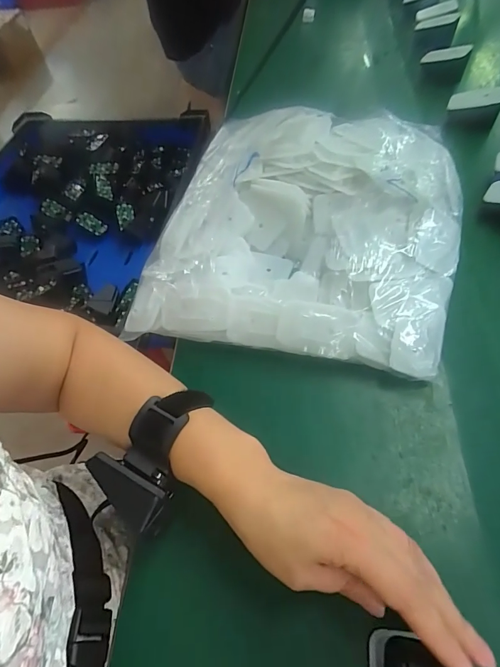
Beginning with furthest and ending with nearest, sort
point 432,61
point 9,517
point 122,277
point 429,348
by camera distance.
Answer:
point 122,277
point 432,61
point 429,348
point 9,517

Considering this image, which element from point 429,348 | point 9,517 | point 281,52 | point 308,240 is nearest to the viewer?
point 9,517

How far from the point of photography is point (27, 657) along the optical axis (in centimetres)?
15.0

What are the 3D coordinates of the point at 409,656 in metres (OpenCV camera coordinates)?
(0.092, 0.186, 0.218)

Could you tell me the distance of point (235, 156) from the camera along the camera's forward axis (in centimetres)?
41.8

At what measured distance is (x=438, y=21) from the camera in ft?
1.994

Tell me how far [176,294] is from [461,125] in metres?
0.456

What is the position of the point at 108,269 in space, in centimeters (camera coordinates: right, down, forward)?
(-26.0, -11.7, 69.7)

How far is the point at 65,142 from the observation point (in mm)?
819

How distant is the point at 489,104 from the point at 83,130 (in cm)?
75.3

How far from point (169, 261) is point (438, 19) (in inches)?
24.39

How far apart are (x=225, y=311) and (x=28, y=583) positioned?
0.780ft

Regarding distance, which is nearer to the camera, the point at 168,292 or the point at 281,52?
the point at 168,292

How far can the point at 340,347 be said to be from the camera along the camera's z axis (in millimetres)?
328

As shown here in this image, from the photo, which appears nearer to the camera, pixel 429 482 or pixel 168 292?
pixel 429 482

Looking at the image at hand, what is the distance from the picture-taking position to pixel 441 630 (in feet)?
0.638

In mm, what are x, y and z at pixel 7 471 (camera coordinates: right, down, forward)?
(-107, 61, 167)

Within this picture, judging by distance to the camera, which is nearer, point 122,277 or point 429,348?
point 429,348

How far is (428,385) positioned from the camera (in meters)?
0.330

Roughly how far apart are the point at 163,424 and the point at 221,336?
115 mm

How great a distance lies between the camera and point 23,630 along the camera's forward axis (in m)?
0.148

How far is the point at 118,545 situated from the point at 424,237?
15.07 inches

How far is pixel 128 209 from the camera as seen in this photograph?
2.391 feet
